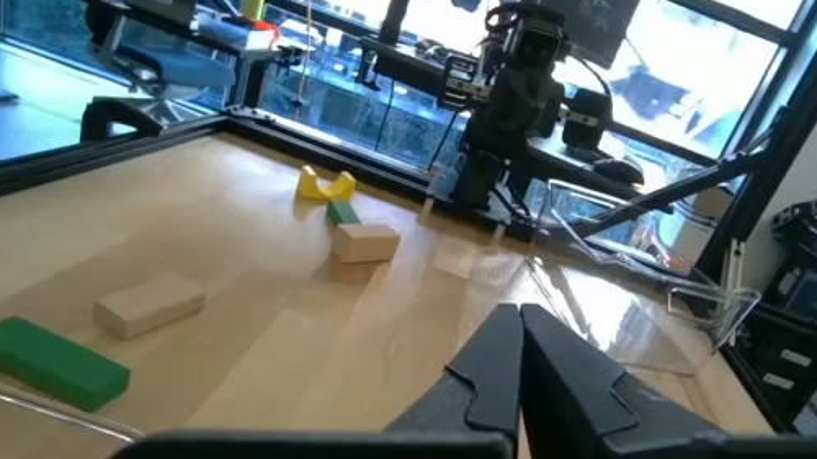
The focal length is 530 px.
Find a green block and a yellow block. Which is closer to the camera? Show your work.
Green block: at (18, 348), depth ≈ 27.9 cm
Yellow block: at (340, 188), depth ≈ 65.6 cm
Compare the depths: 27.9 < 65.6
Closer to the camera: green block
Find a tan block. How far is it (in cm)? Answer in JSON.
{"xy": [149, 306], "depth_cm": 34.8}
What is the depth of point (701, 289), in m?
0.748
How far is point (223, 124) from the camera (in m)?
0.735
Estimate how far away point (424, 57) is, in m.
1.224
